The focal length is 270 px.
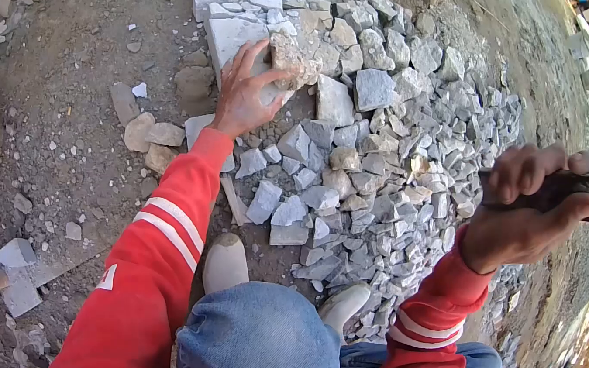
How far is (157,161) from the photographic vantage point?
1.871 ft

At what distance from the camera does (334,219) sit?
0.66 metres

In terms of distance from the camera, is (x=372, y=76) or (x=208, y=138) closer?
(x=208, y=138)

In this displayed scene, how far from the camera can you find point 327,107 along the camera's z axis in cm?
65.4

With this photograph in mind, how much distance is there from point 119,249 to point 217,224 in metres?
0.36

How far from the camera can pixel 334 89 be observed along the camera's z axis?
2.172ft

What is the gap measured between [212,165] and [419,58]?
2.339 feet

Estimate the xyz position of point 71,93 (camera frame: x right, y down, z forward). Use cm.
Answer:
(-60.4, -24.1, 51.2)

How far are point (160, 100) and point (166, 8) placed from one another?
27.9 centimetres

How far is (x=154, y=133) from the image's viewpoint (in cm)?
53.8

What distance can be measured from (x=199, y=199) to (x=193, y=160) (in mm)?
60

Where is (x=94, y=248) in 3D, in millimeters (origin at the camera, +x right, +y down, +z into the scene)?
(-529, 190, 561)

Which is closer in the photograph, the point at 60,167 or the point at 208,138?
the point at 208,138

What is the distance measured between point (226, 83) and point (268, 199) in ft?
0.94

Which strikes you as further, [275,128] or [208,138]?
[275,128]

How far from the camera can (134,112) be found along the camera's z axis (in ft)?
1.78

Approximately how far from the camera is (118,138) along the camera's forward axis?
1.878 ft

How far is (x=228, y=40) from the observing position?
1.711 ft

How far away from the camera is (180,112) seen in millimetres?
605

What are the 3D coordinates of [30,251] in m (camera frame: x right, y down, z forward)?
(-0.790, 0.235, 0.497)

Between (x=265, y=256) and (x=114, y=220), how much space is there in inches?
15.90
